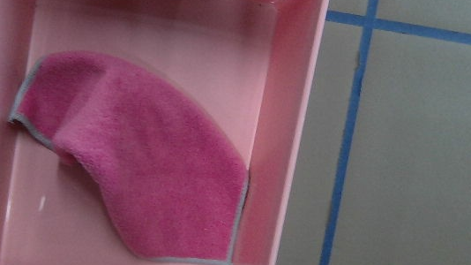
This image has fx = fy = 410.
Q: For my lab report, what is the width of the fluffy pink cloth in centimetres?
A: 11.6 cm.
Q: What's your best estimate of how long the fluffy pink cloth is in centimetres?
A: 24.2 cm.
Q: Please tell me the depth of the fluffy pink cloth as seen from the camera. (in centimetres)
A: 37.0 cm.
